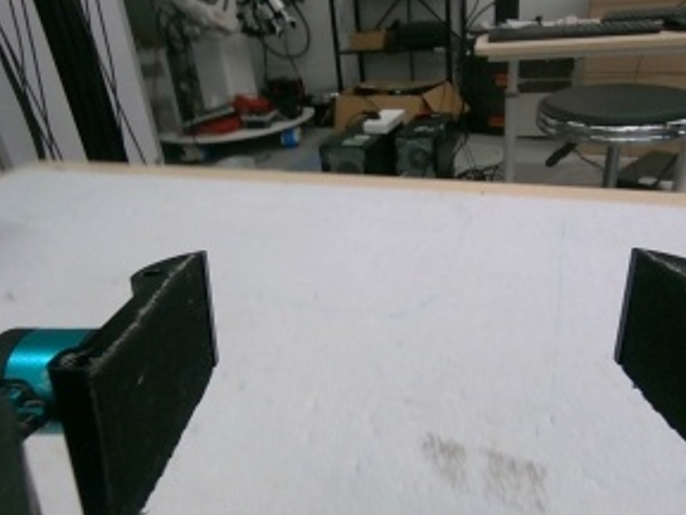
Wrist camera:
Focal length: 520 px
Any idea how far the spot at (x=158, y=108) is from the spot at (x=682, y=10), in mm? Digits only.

2674

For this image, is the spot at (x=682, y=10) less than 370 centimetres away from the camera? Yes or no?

yes

